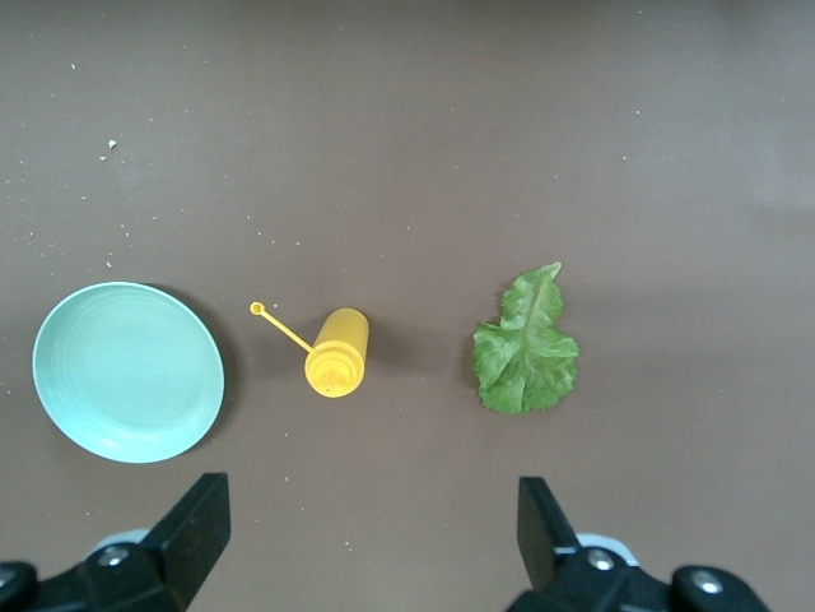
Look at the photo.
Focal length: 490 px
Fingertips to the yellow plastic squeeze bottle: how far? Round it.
approximately 22 centimeters
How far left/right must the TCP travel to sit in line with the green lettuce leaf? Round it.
right: 14 centimeters
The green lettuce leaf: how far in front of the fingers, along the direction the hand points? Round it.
approximately 36 centimeters
